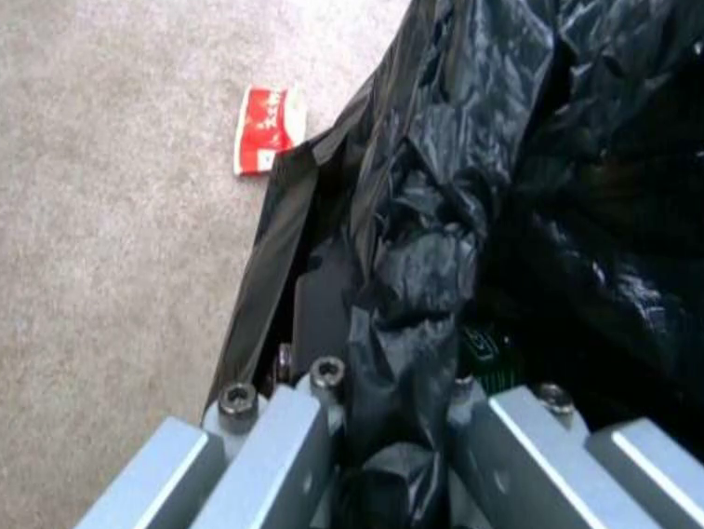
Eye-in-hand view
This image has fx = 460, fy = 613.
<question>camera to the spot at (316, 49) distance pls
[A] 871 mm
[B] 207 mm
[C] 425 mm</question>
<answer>[A] 871 mm</answer>
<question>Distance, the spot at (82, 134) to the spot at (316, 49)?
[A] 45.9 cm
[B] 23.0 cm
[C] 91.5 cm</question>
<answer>[A] 45.9 cm</answer>
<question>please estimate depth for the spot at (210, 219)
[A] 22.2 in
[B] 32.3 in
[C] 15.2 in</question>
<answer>[A] 22.2 in</answer>
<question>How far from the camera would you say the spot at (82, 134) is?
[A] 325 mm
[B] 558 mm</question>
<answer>[B] 558 mm</answer>
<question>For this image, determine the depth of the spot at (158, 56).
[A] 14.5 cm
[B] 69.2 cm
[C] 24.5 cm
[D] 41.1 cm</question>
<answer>[B] 69.2 cm</answer>
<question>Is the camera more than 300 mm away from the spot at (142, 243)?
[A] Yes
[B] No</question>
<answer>[A] Yes</answer>
